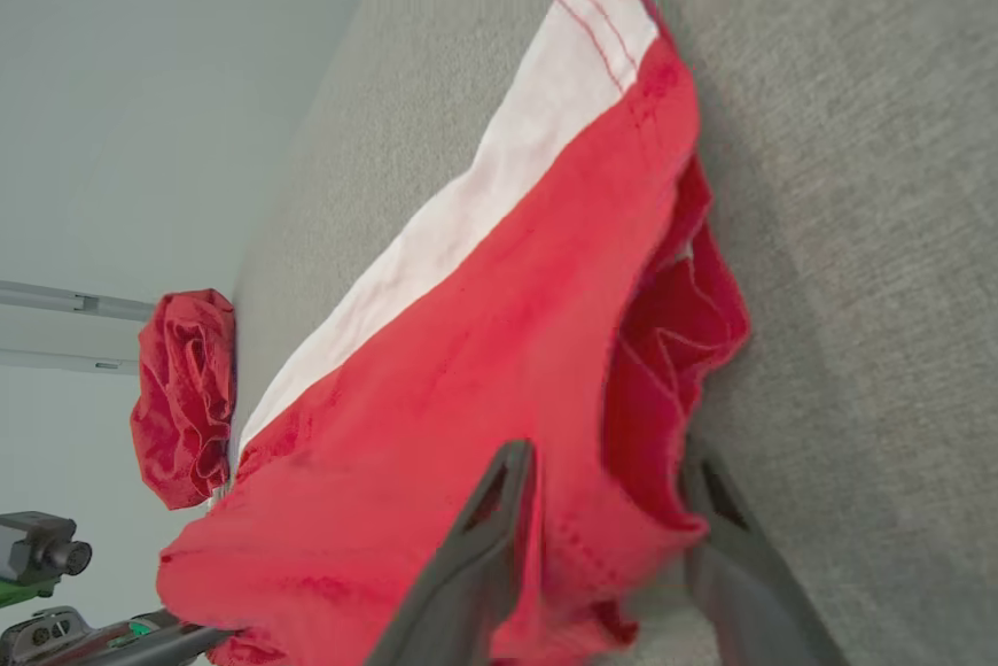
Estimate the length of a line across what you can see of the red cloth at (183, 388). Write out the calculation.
True size ~ 19.4 cm
Edges: (175, 508), (190, 291)
Size in the image = sqrt((190 - 175)**2 + (508 - 291)**2) = 218 px
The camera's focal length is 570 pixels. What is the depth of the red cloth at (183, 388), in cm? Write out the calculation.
Depth = focal length * true size / size in the image = 570 * 19.4 / 218 = 50.7 cm
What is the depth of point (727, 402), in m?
0.12
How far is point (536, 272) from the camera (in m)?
0.16
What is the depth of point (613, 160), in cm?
14.0
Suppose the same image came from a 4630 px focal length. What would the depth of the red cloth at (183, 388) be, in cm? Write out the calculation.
Depth = focal length * true size / size in the image = 4630 * 19.4 / 218 = 412.0 cm
